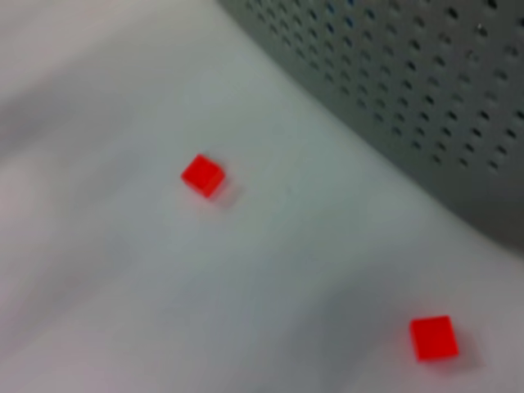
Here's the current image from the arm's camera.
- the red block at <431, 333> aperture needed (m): 0.017
